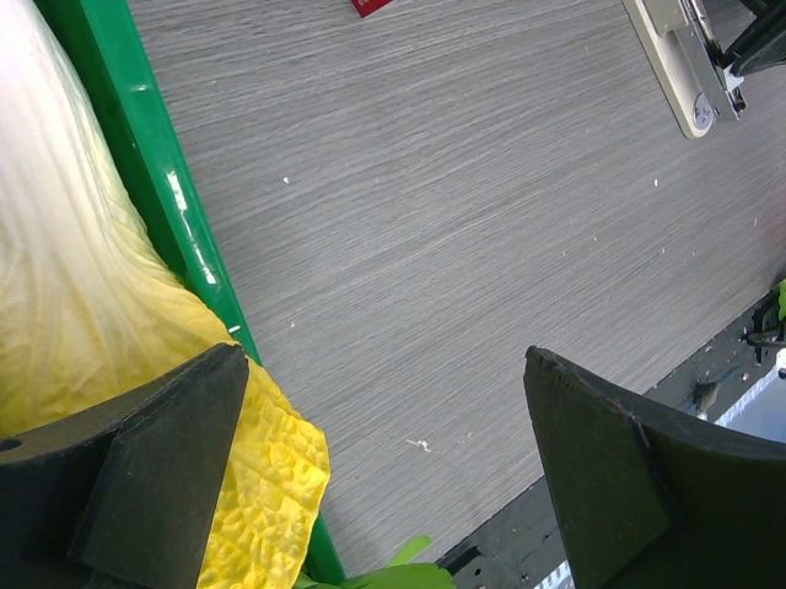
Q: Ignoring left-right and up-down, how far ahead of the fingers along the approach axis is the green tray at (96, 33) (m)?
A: Looks like 0.063 meters.
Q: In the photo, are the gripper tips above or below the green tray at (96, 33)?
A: In the photo, the gripper tips are below the green tray at (96, 33).
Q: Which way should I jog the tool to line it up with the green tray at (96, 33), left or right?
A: The green tray at (96, 33)? left.
